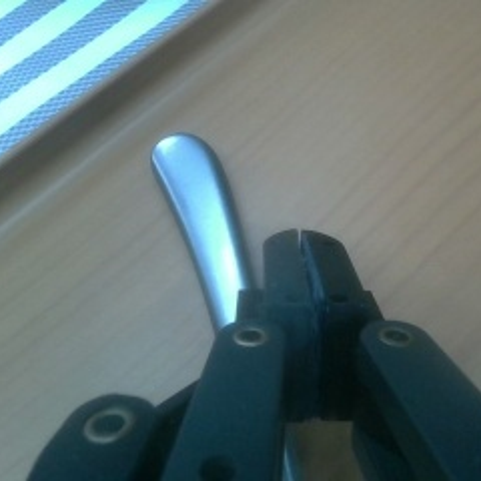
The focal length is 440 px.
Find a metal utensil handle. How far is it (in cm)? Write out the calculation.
Pixel: (197, 201)
Opposite edges: (185, 235), (236, 216)
Size in pixels = sqrt((236 - 185)^2 + (235 - 216)^2) = 54 px
Actual size: about 1.5 cm
Distance = focal length * actual size / size in pixels = 440 * 1.5 / 54 = 12.2 cm
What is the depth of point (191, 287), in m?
0.116
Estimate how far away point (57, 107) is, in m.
0.143
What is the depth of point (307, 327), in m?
0.073
